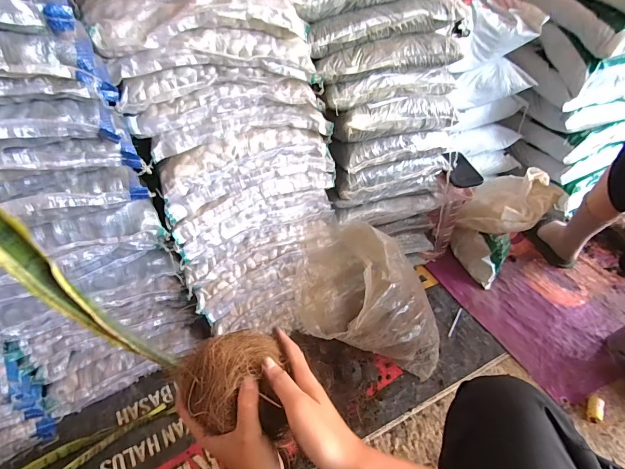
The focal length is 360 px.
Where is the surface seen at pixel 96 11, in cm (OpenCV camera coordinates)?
(-32.0, -33.1, 52.7)

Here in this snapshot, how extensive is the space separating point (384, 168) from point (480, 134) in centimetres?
46.8

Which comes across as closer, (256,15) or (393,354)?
(256,15)

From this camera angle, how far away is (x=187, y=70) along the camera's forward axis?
544mm

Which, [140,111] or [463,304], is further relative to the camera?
[463,304]

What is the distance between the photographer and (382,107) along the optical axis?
2.423ft

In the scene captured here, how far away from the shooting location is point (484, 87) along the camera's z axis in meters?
0.98

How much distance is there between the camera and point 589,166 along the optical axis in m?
1.12

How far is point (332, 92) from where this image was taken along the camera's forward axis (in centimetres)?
67.0

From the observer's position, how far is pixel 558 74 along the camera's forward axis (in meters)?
1.02

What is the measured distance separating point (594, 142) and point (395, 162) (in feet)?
2.52

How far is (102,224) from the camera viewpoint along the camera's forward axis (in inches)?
22.19

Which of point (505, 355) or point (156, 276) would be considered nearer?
point (156, 276)

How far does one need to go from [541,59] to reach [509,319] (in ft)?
2.59

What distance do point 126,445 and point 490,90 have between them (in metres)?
1.24

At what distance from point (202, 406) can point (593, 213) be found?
3.530 ft

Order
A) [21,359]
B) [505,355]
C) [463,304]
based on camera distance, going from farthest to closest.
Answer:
[463,304], [505,355], [21,359]

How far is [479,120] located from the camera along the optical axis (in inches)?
41.76

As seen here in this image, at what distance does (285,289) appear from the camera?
0.82 m

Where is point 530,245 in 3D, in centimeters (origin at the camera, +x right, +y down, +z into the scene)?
(69.1, 3.5, 112.5)

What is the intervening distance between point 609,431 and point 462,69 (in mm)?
892

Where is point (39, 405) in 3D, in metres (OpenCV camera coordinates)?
(-0.536, 0.336, 0.698)

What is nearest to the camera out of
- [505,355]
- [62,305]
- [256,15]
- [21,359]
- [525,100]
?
[62,305]
